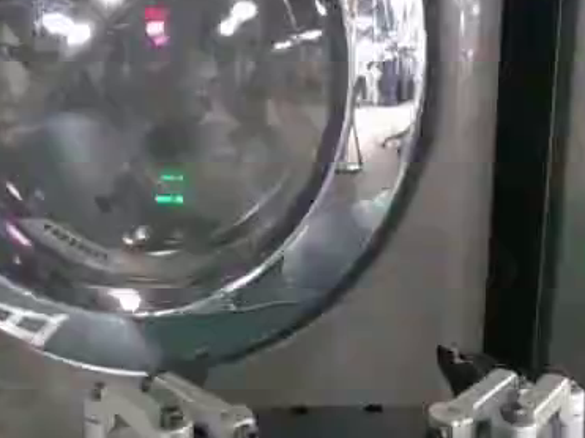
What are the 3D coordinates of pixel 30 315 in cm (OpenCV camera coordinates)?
(-27.5, 10.2, 54.9)

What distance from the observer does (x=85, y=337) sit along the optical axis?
54.5 centimetres

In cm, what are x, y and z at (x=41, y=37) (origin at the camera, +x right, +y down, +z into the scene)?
(-25.8, -18.7, 54.4)

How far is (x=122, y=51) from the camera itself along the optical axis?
53.5 cm

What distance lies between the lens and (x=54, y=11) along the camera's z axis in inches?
21.03

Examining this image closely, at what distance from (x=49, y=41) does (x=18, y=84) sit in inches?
2.37

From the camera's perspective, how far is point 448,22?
1.523 feet

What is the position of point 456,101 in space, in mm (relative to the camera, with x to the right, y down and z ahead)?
(151, -107, 479)

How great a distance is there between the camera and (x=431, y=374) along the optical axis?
529mm

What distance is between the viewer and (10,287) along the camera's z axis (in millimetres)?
550

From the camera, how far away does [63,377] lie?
23.00 inches

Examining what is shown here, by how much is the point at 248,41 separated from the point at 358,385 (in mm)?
367

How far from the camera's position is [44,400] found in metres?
0.593

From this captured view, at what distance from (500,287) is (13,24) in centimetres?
56.4

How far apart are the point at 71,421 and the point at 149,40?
429mm

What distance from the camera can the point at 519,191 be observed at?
491 mm
